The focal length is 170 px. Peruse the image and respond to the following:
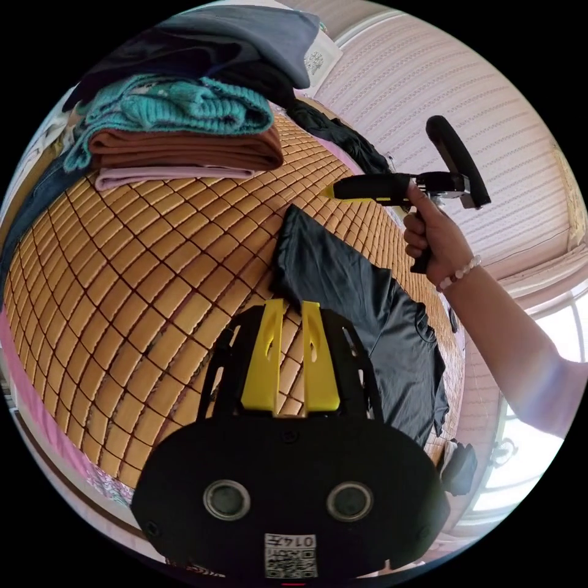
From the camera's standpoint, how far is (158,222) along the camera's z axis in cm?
16.1

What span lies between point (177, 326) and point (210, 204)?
169mm

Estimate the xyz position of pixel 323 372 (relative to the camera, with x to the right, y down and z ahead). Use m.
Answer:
(0.012, 0.033, 0.073)

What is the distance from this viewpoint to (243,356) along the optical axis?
0.078 meters

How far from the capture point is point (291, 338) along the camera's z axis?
0.224 meters

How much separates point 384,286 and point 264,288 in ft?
0.834

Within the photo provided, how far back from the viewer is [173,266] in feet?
0.539

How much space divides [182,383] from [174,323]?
64 millimetres

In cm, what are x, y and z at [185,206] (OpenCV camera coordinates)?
(-15.0, -12.6, 18.4)

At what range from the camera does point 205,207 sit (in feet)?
0.653

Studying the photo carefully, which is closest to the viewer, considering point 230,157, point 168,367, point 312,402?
point 312,402

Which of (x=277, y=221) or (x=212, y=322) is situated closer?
(x=212, y=322)

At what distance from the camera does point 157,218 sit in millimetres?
162

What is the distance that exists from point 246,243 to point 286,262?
6.1 cm

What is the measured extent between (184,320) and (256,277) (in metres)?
0.103

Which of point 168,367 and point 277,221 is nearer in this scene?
point 168,367

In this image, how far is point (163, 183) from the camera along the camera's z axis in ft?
0.558

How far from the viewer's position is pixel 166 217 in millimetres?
168

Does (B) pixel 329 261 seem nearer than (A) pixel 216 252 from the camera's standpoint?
No

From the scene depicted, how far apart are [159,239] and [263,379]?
204 millimetres

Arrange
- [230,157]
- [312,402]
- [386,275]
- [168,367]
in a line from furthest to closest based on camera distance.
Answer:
[386,275], [230,157], [168,367], [312,402]

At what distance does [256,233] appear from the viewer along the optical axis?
9.15 inches

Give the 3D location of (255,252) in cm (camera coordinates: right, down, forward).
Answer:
(-5.5, -6.4, 22.4)
